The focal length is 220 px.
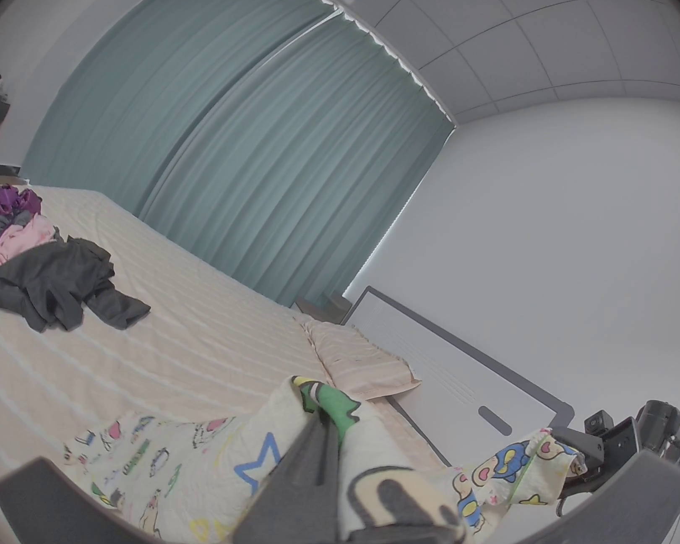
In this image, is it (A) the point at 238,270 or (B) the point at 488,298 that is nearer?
(B) the point at 488,298

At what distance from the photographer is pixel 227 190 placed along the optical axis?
1.446 metres

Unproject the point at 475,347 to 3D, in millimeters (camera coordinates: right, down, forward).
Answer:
(583, 320, 807)

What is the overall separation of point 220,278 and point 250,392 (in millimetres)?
863

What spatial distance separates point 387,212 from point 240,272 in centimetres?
138.2

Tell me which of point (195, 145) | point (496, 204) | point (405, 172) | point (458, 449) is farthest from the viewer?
point (405, 172)

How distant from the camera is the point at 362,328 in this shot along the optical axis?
1.453 m

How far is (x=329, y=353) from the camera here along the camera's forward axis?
0.969 meters

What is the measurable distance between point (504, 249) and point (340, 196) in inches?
50.37

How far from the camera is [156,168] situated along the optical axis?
1.201 meters

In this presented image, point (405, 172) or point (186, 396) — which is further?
point (405, 172)

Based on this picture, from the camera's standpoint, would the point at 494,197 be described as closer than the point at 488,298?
No

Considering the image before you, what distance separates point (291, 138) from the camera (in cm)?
152.0

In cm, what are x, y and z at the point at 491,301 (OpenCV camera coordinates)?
(69.4, 12.8, 86.8)

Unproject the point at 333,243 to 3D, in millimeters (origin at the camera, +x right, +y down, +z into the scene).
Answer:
(-54, -241, 1853)

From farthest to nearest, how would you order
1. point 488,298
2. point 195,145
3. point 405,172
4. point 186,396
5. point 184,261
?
point 405,172 → point 195,145 → point 184,261 → point 488,298 → point 186,396

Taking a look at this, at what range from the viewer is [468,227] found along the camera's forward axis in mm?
1222

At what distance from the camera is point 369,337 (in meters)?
1.352

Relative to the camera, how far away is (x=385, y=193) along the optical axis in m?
1.910

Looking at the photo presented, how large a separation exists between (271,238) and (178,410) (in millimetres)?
1468

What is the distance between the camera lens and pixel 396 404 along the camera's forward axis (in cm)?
91.7

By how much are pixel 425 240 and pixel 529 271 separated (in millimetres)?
777

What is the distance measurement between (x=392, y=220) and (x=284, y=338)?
1.510 meters
